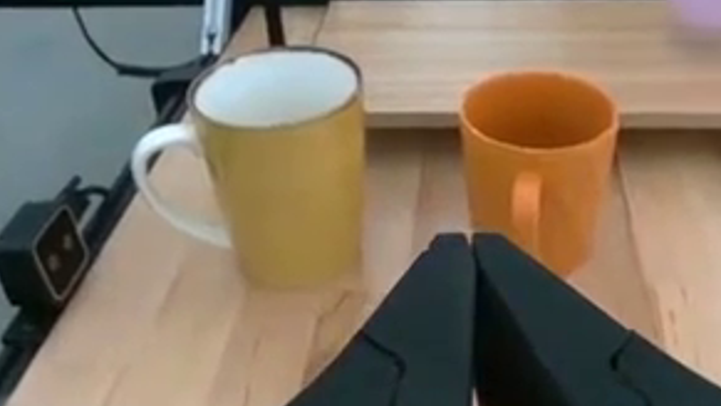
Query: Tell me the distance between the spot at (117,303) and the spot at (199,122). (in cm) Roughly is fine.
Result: 13
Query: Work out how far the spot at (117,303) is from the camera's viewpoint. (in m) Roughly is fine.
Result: 0.49
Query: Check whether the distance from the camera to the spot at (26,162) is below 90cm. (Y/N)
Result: N.
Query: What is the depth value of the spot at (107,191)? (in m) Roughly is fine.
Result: 0.57
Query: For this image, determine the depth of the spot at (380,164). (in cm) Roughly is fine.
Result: 58
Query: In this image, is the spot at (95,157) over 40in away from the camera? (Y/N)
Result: Y.
